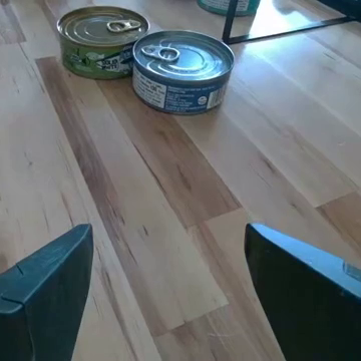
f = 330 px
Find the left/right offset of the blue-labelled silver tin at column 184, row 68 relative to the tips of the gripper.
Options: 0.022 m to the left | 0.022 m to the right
0.022 m to the right

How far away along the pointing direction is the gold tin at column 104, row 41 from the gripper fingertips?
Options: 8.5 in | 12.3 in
8.5 in

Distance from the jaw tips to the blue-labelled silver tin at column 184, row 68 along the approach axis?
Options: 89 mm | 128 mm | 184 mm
184 mm

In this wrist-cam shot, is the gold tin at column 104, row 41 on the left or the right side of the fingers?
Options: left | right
left

